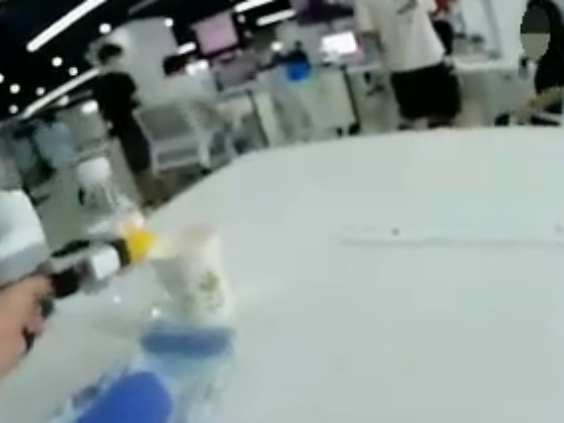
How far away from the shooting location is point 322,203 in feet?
2.088

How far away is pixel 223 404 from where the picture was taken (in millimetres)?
274

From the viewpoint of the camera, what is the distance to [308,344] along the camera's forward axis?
32.1 centimetres

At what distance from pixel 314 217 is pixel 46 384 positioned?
400 millimetres

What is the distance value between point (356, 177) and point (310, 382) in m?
0.488

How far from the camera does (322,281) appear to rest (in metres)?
0.413

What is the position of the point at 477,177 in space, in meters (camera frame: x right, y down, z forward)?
(0.301, -0.065, 0.601)

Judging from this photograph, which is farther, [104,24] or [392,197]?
[104,24]

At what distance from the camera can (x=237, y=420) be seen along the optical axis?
256mm

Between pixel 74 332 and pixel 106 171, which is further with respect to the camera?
pixel 74 332

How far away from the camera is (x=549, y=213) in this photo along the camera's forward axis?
441 mm

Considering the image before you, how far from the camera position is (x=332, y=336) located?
32.4 centimetres

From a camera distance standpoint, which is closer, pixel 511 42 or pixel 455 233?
pixel 455 233

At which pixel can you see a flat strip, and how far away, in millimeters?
[467,235], 435 millimeters

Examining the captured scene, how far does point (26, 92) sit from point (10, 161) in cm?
91.4

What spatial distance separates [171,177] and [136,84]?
83.9cm

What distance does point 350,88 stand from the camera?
2.975 m

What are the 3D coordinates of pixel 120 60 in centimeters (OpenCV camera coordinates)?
(-127.3, -133.0, 322.0)
